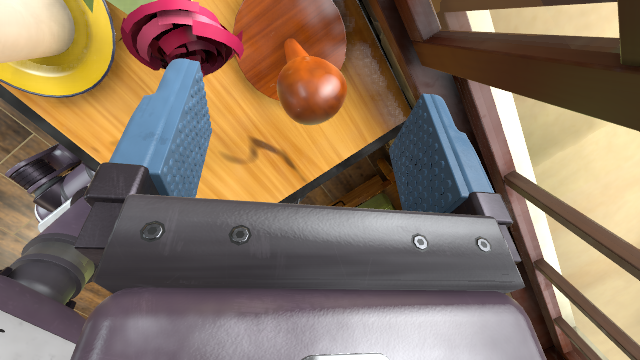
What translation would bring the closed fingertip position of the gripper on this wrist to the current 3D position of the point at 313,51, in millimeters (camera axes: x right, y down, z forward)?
(-6, -158, 287)

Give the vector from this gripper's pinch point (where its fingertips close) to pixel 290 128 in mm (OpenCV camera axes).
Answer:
(-46, -58, 355)

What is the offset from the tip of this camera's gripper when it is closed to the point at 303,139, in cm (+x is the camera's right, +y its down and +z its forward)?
(-2.5, -4.1, 36.8)

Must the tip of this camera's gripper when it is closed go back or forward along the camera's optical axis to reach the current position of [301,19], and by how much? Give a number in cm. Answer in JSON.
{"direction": "forward", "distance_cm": 26.5}

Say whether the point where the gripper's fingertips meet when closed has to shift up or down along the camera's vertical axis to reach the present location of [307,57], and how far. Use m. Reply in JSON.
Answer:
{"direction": "up", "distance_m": 0.027}

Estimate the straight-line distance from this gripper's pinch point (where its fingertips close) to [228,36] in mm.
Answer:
122

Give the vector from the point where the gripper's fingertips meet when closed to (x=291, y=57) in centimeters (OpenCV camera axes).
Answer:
(-1.7, -5.9, 7.9)

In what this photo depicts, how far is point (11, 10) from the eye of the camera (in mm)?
285

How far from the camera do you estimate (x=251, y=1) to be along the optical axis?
37.6 centimetres

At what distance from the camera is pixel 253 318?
2.08 inches

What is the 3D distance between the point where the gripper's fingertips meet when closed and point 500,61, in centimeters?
17.5

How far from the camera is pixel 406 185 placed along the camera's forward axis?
12.7 cm

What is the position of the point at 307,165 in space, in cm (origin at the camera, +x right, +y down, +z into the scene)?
(-2.3, -2.7, 52.1)

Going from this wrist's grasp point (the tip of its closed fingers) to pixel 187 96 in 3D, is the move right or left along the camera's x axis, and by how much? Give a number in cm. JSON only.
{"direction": "left", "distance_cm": 4.0}

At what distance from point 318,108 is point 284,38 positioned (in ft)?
1.079

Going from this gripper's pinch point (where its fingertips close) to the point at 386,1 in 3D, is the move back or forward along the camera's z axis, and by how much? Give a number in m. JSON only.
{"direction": "forward", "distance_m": 0.201}

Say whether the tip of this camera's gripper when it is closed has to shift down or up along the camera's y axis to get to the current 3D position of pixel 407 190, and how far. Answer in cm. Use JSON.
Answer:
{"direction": "down", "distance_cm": 3.5}

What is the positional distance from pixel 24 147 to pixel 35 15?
1469mm

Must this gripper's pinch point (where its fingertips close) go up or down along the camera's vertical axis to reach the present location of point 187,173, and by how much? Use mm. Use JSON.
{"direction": "down", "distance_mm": 28}

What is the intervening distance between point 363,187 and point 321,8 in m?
1.213
